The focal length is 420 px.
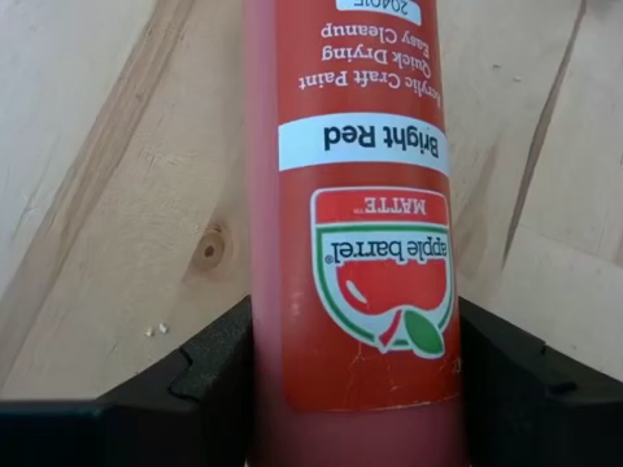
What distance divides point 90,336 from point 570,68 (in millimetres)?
171

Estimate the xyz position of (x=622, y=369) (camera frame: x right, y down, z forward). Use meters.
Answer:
(0.093, 0.040, 0.124)

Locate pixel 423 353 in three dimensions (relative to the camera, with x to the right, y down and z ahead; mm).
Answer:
(19, 20, 71)

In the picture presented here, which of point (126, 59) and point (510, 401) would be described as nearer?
point (510, 401)

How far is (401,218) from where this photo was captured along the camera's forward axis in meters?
0.073

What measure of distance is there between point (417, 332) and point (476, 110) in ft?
0.301

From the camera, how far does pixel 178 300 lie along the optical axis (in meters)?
0.117

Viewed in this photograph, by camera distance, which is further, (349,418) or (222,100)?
(222,100)

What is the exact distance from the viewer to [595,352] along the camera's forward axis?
0.125m

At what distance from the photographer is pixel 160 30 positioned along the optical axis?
0.425 ft

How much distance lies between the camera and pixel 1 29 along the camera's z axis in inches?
4.93

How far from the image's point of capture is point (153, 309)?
11.6 cm

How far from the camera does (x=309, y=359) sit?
0.070 m

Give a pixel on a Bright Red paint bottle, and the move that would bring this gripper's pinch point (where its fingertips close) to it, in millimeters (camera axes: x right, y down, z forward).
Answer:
(358, 222), offset (-1, -22, -38)

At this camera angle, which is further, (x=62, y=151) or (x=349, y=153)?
(x=62, y=151)

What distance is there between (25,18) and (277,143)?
106 millimetres

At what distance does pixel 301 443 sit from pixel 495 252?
0.087 m

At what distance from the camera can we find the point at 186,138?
125 mm
